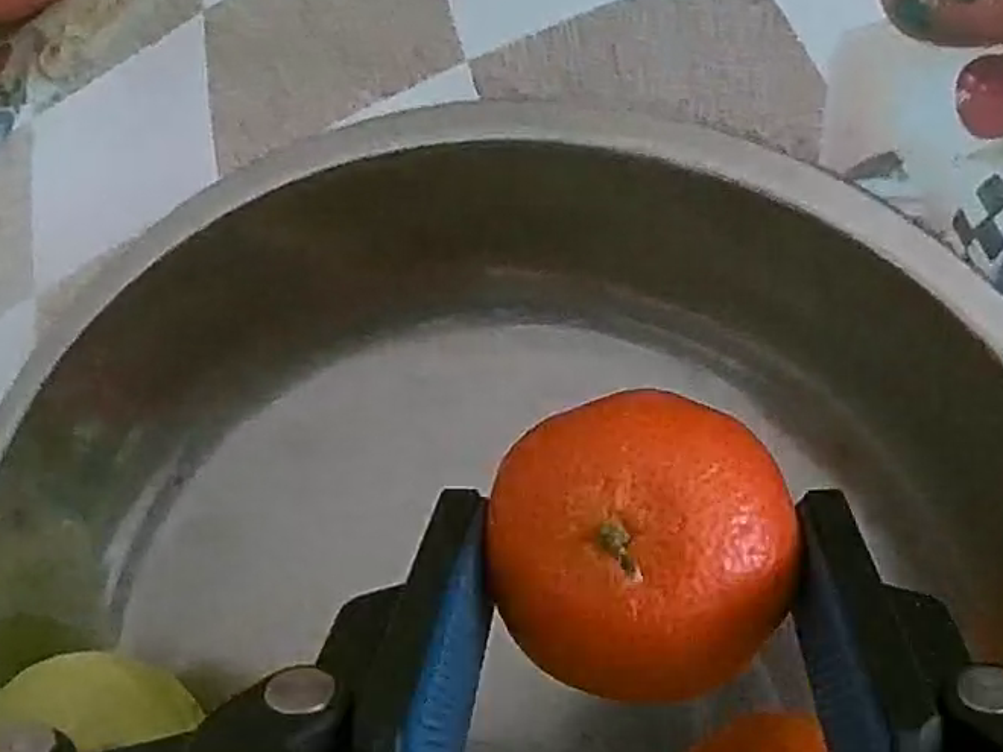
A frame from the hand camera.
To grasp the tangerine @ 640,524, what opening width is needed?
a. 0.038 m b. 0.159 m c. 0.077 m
a.

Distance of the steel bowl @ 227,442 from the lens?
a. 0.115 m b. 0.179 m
b.

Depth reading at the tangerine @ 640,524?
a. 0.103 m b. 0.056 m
a.

